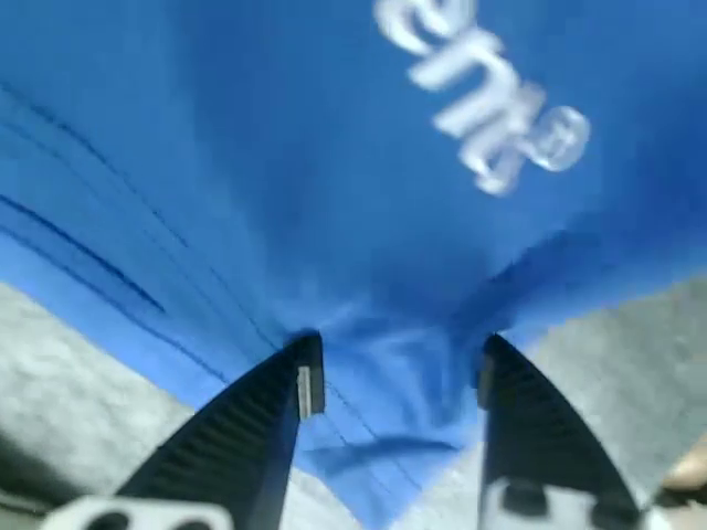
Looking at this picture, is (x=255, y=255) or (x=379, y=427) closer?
(x=255, y=255)

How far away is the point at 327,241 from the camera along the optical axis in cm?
11.2

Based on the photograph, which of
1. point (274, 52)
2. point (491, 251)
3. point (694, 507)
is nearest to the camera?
point (274, 52)

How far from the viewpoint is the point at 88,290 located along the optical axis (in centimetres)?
11.4

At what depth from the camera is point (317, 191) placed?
0.11 meters

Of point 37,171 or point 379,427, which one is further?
point 379,427

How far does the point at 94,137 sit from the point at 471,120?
77 millimetres

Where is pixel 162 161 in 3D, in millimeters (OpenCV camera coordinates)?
(-38, -21, 101)

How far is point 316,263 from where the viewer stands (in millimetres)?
114

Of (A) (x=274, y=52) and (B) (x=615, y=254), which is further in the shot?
(B) (x=615, y=254)

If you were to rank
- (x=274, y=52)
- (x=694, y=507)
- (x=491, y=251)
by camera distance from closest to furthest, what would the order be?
(x=274, y=52), (x=491, y=251), (x=694, y=507)

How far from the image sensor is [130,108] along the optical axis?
0.10 m

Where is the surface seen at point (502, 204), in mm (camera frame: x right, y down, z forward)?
(34, -14, 114)

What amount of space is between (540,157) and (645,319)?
64mm

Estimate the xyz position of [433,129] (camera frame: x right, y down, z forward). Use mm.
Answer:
(17, -29, 105)

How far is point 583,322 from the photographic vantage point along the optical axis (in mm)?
137

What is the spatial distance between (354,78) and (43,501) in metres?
0.13

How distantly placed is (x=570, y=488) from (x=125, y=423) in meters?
0.11

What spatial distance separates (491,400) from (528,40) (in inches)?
2.89

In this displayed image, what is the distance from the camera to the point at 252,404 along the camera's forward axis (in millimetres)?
101

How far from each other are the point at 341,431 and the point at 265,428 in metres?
0.04

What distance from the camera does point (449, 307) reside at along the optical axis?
12.2 cm

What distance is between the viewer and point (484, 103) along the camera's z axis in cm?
10.5
